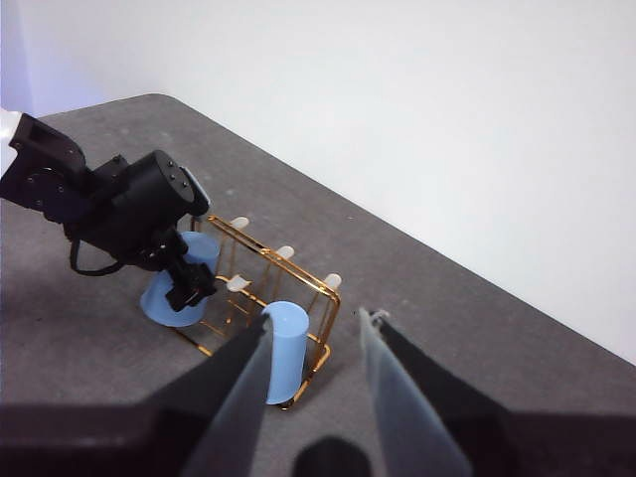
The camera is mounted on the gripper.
**Question:** Answer right or left: which side of the gripper is the blue cup aloft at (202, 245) on in the image?
**Answer:** Left

**Question:** Determine whether the pale blue ribbed cup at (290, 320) lies to the right or left of the gripper in image coordinates.
**Answer:** Left

**Question:** Answer up or down. In the frame, which way is the blue cup aloft from the pale blue ribbed cup?
**Answer:** Up

